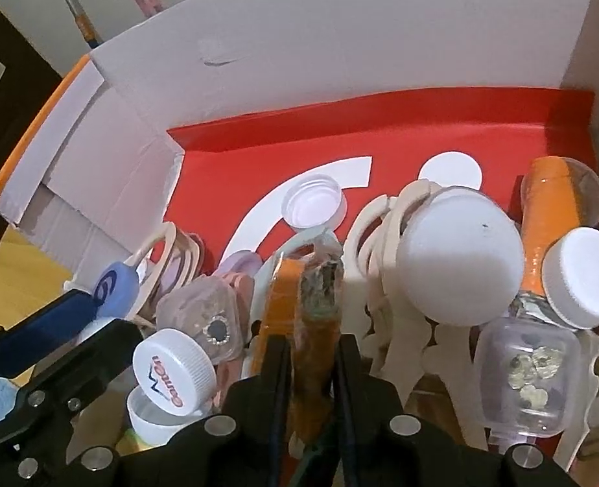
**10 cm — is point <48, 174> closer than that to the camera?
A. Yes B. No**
B.

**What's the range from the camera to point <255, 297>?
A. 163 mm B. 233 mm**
A.

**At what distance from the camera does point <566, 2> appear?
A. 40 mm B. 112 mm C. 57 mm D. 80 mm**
B.

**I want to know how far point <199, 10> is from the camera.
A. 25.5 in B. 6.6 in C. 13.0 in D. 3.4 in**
B.

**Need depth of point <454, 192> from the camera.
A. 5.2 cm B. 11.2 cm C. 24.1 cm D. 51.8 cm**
B.

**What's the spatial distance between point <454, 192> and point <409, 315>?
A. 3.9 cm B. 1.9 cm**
A.

